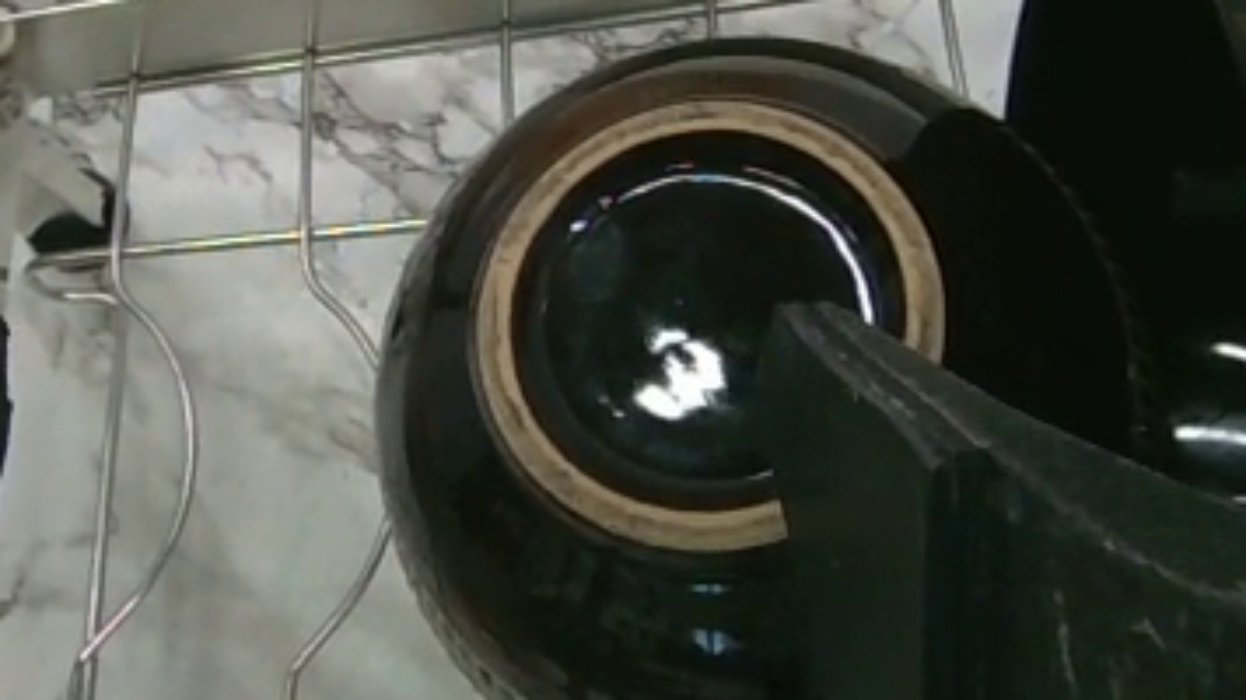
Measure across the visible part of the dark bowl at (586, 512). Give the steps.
Real size ≈ 9.7 cm
Edge pixels: (476, 683), (992, 116)
Size in pixels = sqrt((992 - 476)^2 + (683 - 116)^2) = 767 px
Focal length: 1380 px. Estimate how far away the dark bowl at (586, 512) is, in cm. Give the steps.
Distance from the camera = focal length * real size / size in pixels = 1380 * 9.7 / 767 = 17.5 cm
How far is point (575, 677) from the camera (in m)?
0.162
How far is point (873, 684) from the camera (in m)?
0.114
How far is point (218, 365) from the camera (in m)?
0.296
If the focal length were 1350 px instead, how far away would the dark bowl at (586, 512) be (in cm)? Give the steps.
Distance from the camera = focal length * real size / size in pixels = 1350 * 9.7 / 767 = 17.1 cm
